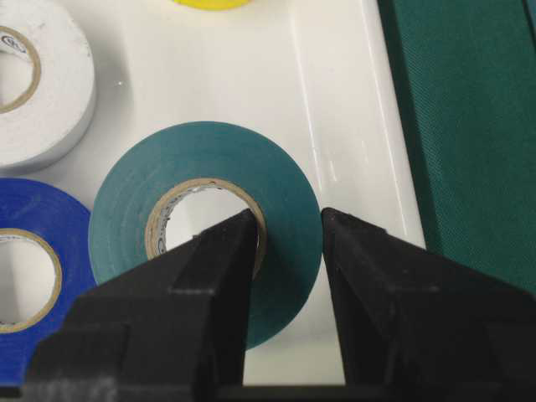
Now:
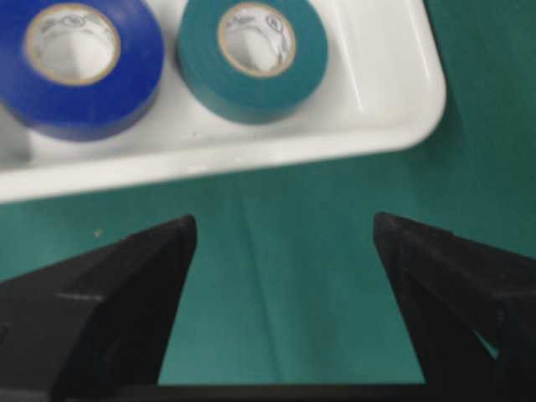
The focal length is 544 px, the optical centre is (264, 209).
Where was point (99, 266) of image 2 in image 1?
on the gripper
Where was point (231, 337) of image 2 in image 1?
out of view
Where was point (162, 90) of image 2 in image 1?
hidden
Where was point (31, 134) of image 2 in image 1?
out of view
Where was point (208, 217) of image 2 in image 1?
out of view
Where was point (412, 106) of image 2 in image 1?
hidden
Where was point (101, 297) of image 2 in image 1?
on the gripper
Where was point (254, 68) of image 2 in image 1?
hidden
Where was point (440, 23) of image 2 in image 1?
[445, 206]
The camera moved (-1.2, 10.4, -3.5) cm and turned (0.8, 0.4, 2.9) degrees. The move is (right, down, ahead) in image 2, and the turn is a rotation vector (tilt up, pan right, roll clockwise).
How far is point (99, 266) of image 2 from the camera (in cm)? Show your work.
In image 1: it moves with the camera, so can't triangulate
Depth by eye: about 10.5 cm
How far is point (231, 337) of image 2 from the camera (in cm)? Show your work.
In image 1: out of view, so can't triangulate
Depth by eye: about 24.4 cm
